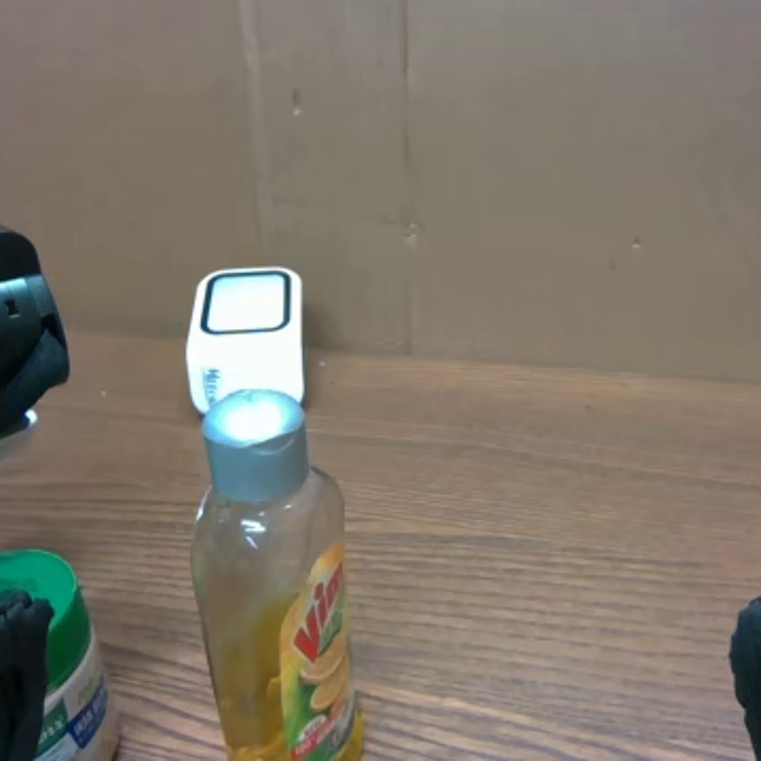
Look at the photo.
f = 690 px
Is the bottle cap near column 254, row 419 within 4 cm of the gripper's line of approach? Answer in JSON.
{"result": false}
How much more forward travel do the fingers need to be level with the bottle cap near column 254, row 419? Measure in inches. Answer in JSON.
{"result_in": 4.3}
